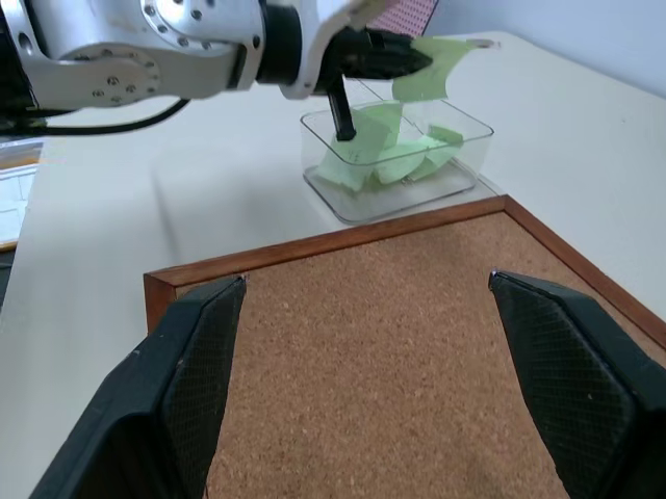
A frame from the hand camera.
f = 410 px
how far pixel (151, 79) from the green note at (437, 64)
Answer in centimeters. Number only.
21.4

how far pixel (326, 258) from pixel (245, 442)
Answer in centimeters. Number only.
13.1

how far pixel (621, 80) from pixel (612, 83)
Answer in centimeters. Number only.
6.0

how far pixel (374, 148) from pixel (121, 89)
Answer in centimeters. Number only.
20.8

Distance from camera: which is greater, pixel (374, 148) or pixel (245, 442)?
pixel (374, 148)

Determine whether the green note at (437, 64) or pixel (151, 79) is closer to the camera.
pixel (151, 79)

